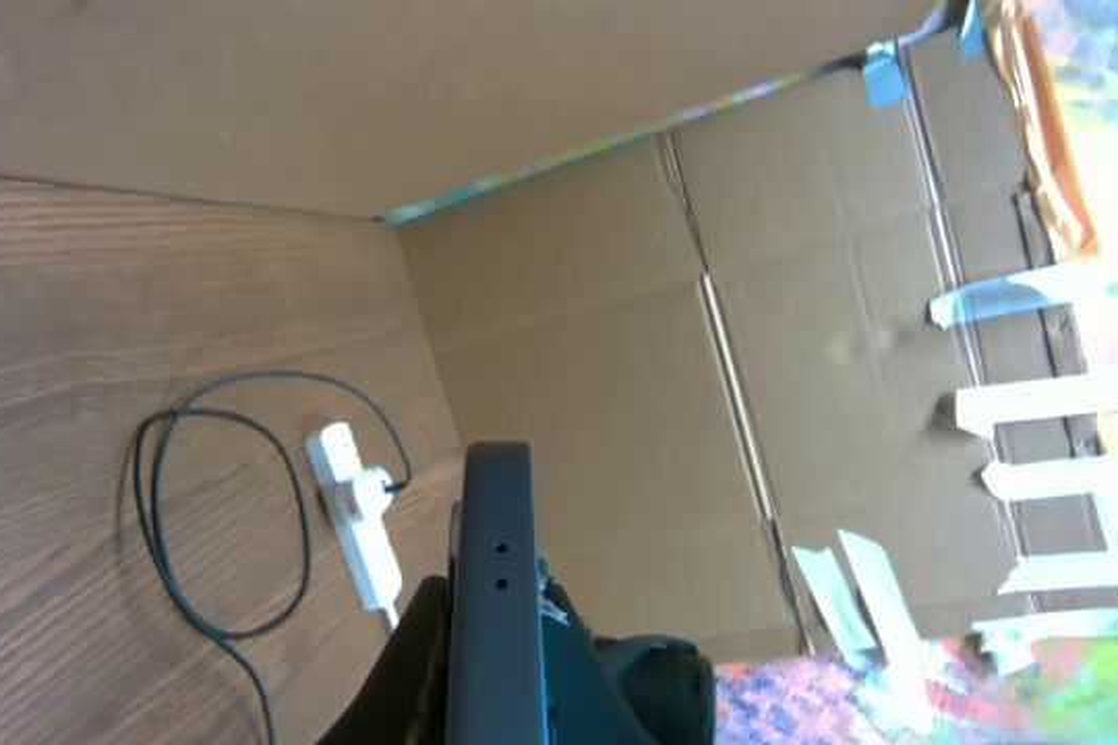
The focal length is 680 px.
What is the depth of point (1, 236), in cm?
46.1
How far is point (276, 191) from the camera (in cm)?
72.8
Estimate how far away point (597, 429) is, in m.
1.051
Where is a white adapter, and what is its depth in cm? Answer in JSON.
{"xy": [350, 485], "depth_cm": 70.3}
